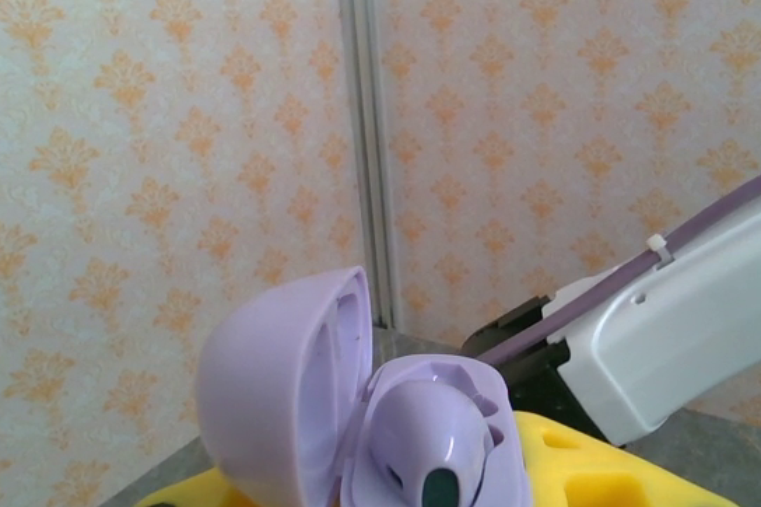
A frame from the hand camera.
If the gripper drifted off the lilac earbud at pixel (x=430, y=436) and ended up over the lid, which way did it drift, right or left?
Left.
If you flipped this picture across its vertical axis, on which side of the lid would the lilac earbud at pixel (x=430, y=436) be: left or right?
Left.
